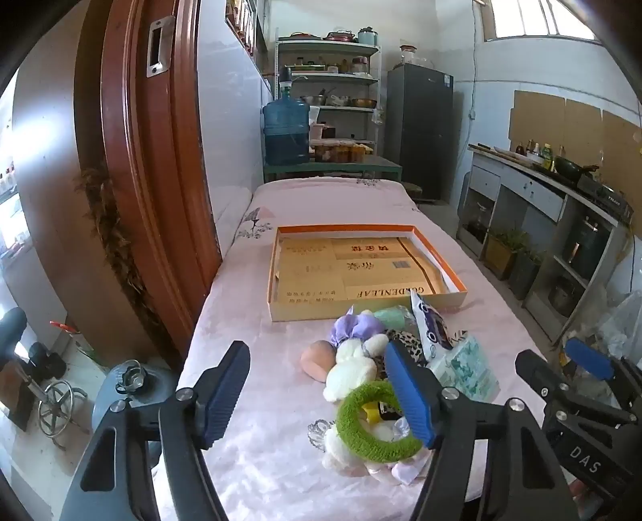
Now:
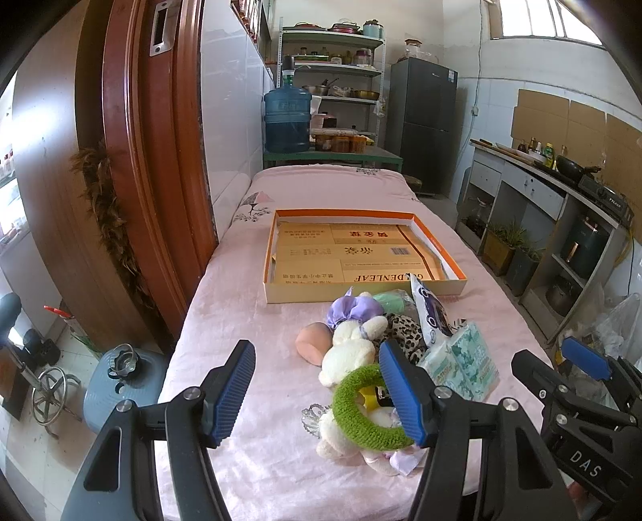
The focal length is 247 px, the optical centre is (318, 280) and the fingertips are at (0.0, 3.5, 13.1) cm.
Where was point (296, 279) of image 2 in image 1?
[300, 297]
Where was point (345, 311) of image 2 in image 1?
[347, 329]
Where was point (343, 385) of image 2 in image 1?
[347, 403]
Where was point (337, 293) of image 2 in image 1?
[340, 310]
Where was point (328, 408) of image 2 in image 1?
[332, 423]
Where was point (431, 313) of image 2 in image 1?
[432, 328]
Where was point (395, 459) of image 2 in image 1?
[396, 470]
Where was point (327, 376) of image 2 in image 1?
[331, 392]
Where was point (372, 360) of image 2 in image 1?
[373, 378]
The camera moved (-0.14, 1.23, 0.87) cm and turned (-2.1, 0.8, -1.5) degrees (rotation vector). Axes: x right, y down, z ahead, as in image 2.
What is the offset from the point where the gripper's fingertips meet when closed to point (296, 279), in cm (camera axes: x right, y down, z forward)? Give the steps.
Match in image 1: (300, 297)
Lens distortion: small
Corrected for the turn = (300, 297) rotated by (2.1, -0.8, 1.5) degrees = (296, 287)
Disparity in y = 287 - 279 = 8 px, too small to triangulate
Estimated depth ≈ 35.6 cm
Right of the camera = (x - centre x) × depth / focal length = (296 - 318) × 35.6 / 247 = -3.2 cm
Down from the camera = (y - centre y) × depth / focal length = (279 - 280) × 35.6 / 247 = -0.1 cm
Offset = (right, down, depth) - fingertips = (-3.2, -0.1, 35.6) - (0.0, 3.5, 13.1) = (-3.2, -3.6, 22.5) cm
Would the fingertips close on that exact spot? no
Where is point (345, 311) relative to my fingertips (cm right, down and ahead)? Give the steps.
Match in image 1: (347, 329)
Lens distortion: small
Corrected for the turn = (347, 329) rotated by (2.1, -0.8, 1.5) degrees = (342, 320)
Disparity in y = 320 - 311 = 9 px, too small to triangulate
Estimated depth ≈ 24.6 cm
Right of the camera = (x - centre x) × depth / focal length = (345 - 318) × 24.6 / 247 = 2.7 cm
Down from the camera = (y - centre y) × depth / focal length = (311 - 280) × 24.6 / 247 = 3.1 cm
Offset = (right, down, depth) - fingertips = (2.7, 3.1, 24.6) - (0.0, 3.5, 13.1) = (2.7, -0.4, 11.5) cm
Would the fingertips close on that exact spot? no
